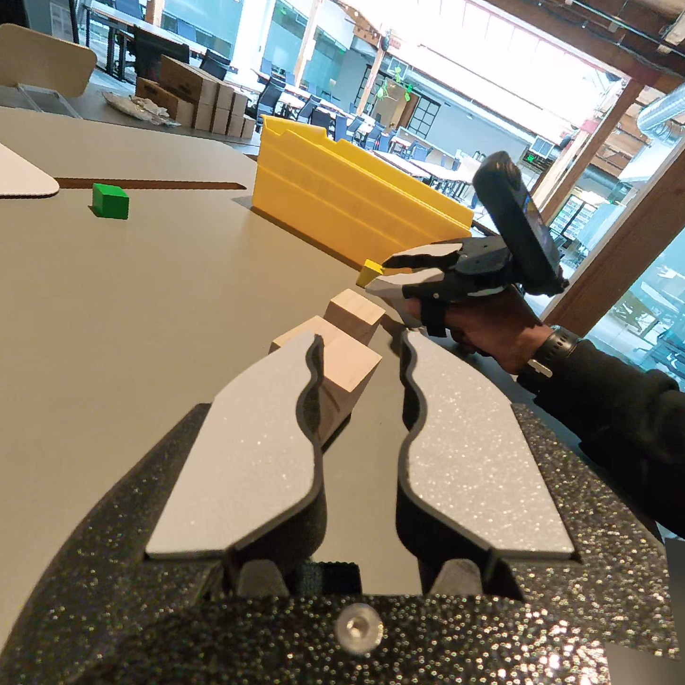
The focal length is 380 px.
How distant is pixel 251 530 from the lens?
0.06m

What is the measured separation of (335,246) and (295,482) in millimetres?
462

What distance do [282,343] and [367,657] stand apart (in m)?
0.17

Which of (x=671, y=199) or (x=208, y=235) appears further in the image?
(x=671, y=199)

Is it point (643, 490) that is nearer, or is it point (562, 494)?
point (562, 494)

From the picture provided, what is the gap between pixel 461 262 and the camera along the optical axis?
35.9 cm

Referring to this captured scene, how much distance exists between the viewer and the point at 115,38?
15.920ft

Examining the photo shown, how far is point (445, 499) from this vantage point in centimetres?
6.9

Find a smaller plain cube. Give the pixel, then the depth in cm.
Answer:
(354,312), 26.4 cm

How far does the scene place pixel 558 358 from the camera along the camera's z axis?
0.34 metres

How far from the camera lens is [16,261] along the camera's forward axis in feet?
0.84

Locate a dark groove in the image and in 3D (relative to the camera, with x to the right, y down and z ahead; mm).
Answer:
[155, 184], at (-203, -172, 446)

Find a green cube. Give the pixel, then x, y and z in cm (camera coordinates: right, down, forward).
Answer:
(110, 201), at (-19.1, -11.6, 33.9)

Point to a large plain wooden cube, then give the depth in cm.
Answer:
(344,371), 20.9 cm

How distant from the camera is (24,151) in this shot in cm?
38.0

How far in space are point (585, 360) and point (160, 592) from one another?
1.225 ft

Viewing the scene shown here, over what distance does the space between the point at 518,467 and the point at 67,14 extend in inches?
114.05

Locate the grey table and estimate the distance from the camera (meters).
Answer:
(56, 334), 0.219 meters

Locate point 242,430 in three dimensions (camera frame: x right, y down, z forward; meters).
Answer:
(-0.022, 0.020, 0.087)

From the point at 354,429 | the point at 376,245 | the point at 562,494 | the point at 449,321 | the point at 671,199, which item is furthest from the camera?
the point at 671,199

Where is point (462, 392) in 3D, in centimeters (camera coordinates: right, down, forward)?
(3.2, 1.3, 9.8)

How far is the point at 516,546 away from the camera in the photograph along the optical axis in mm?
60
